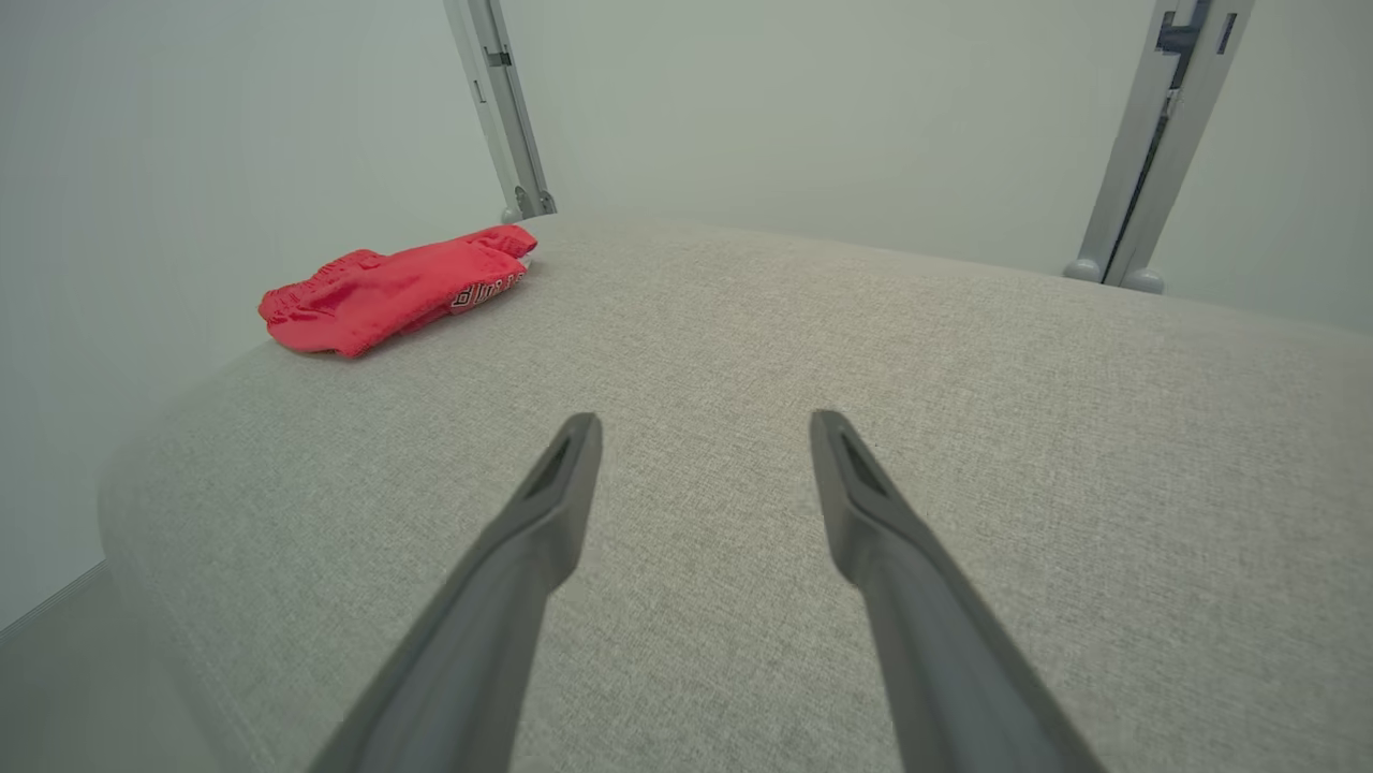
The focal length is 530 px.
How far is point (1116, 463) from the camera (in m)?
0.22
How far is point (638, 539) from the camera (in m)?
0.23
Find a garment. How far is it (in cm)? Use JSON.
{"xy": [373, 296], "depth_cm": 39.5}
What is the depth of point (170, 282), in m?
0.63
